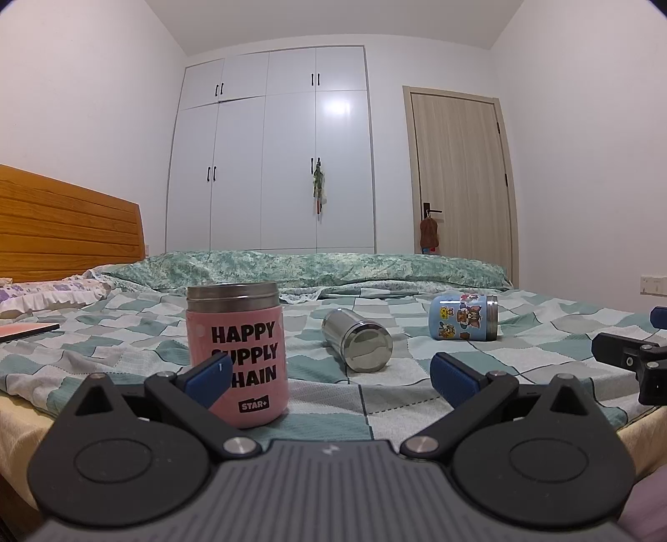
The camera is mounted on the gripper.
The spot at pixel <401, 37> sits 7.4 feet from the camera.
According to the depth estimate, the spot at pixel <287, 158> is 7.6 feet from the camera.
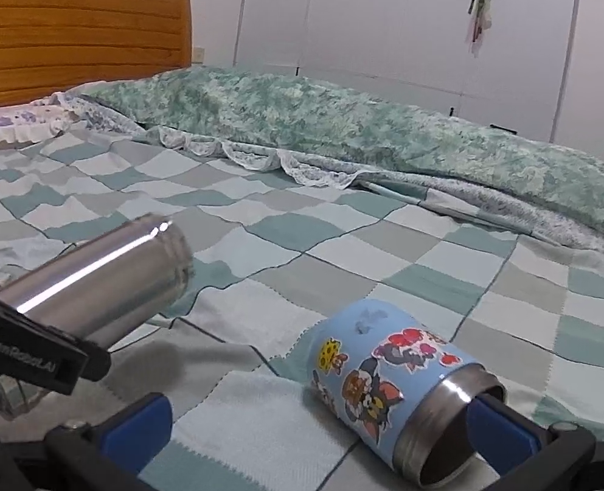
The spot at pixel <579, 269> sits 2.0 feet from the camera.
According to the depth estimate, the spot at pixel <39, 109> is 3.6 feet from the camera.
